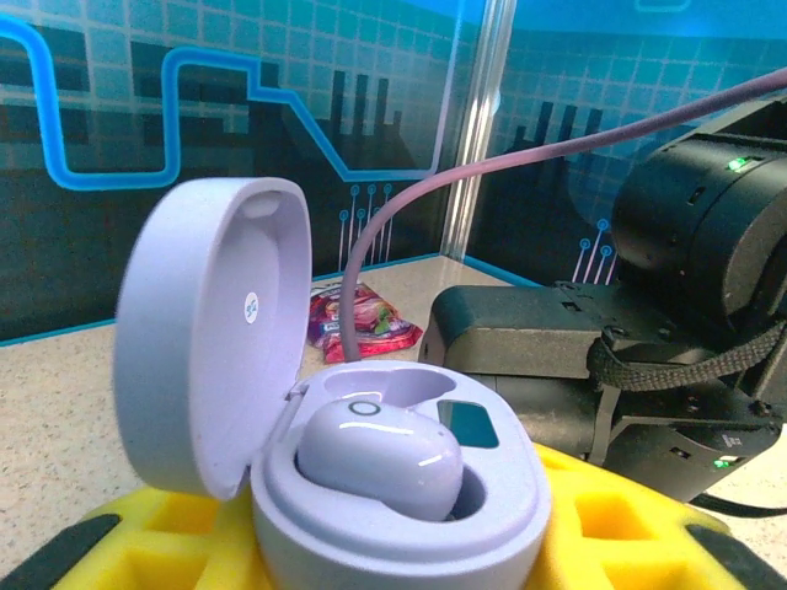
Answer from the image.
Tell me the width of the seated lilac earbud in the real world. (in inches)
0.4 inches
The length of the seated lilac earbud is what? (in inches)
0.8 inches
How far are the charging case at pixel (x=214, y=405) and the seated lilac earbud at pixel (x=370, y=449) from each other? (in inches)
0.9 inches
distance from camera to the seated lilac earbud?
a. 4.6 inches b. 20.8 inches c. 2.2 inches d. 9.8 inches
c
